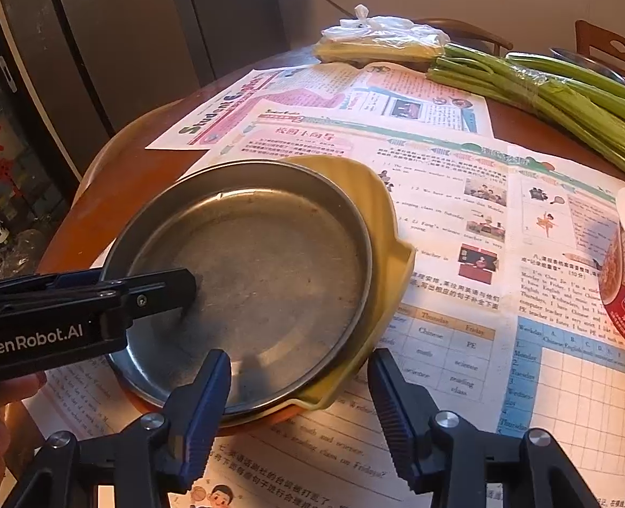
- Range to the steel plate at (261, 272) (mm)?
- Roughly 161 mm from the viewpoint.
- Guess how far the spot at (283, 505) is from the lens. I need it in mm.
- It's 108 mm away.
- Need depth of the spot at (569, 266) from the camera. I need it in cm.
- Looks like 16.6 cm.
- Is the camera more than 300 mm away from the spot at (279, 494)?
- No
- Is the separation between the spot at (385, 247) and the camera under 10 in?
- Yes
